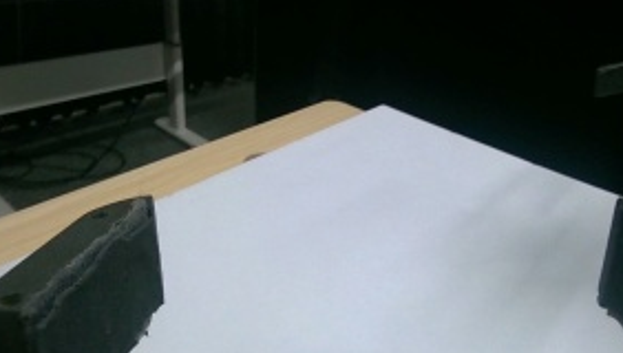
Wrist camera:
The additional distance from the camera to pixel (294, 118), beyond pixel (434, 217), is 24.2 cm.
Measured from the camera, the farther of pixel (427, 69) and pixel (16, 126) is pixel (16, 126).
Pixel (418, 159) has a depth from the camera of 61.4 cm.
